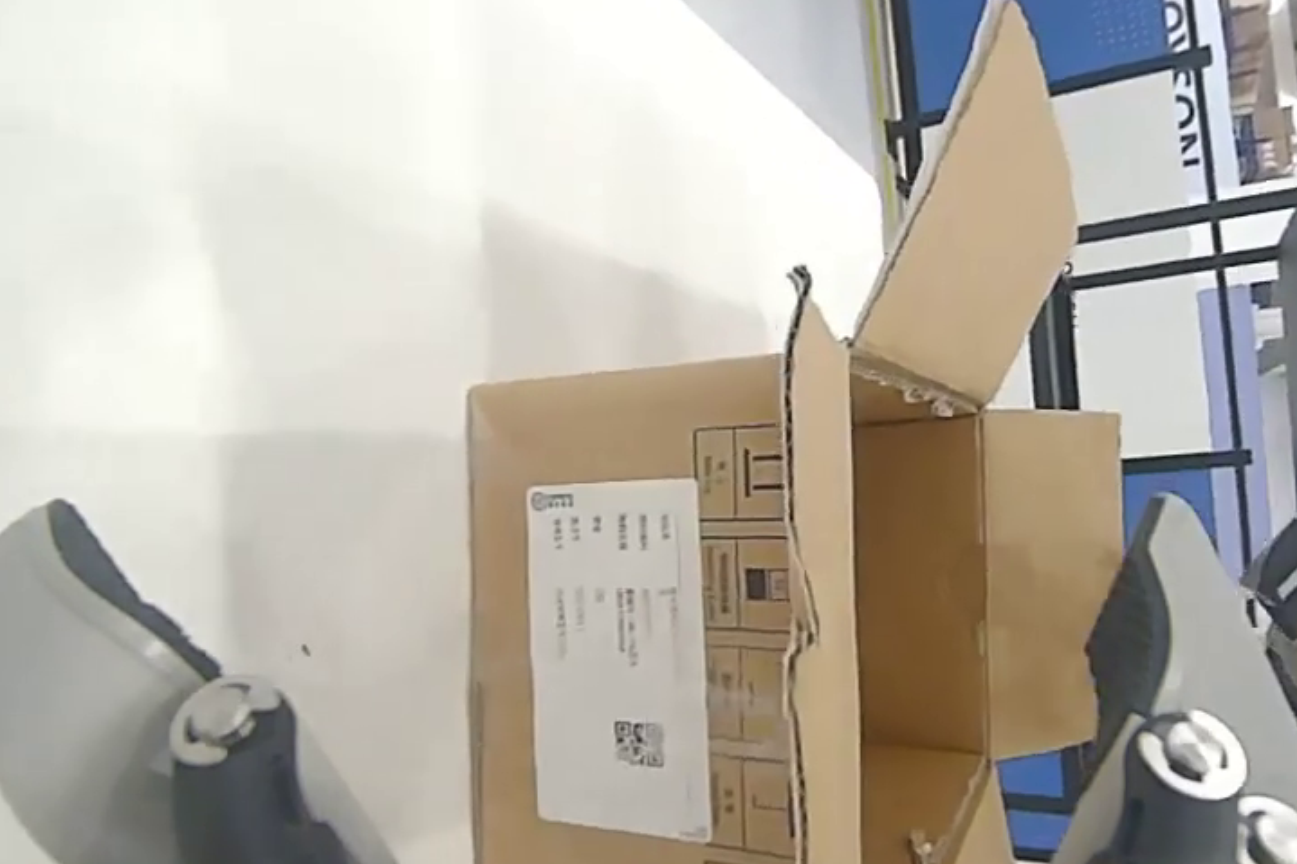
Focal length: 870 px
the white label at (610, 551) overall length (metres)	0.119
